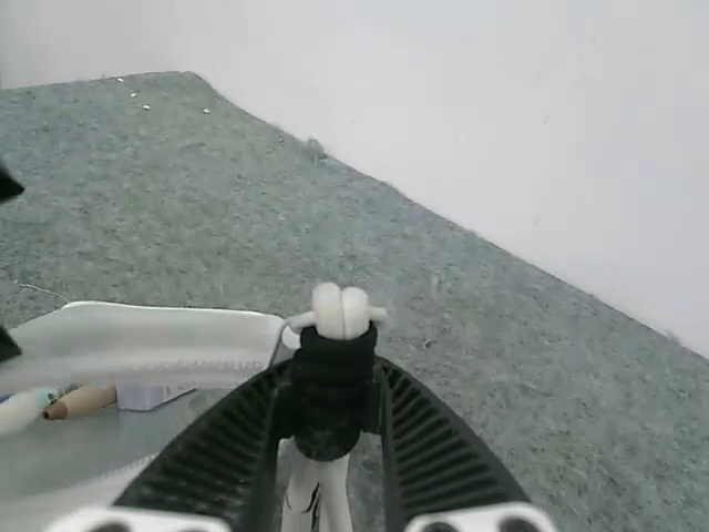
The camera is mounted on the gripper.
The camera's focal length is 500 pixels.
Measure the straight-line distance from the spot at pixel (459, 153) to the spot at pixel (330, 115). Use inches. approximately 6.9 in
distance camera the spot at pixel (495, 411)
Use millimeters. approximately 385 mm
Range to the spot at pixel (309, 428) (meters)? approximately 0.118 m
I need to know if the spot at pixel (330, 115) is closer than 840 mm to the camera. yes
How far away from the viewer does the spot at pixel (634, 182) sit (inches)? approximately 18.7 in
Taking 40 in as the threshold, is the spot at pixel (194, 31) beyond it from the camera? no
